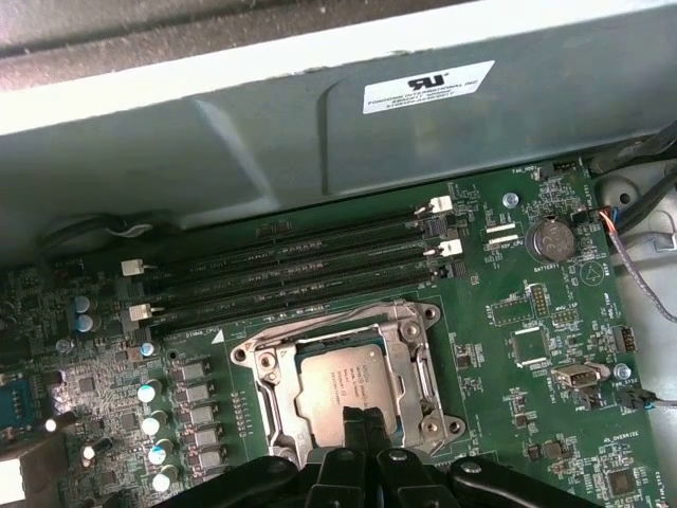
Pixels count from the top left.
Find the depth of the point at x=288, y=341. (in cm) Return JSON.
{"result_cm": 20.1}
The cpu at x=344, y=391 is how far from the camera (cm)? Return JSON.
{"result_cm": 19.4}
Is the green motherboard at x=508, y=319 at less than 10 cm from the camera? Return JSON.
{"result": false}
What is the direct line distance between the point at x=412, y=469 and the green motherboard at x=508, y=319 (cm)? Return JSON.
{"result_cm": 12.6}
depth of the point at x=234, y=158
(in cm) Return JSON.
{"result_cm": 12.8}
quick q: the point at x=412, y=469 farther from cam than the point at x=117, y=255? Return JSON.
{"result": false}
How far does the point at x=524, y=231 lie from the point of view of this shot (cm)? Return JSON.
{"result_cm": 21.0}
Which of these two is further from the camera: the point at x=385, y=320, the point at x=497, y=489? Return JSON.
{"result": "point at x=385, y=320"}
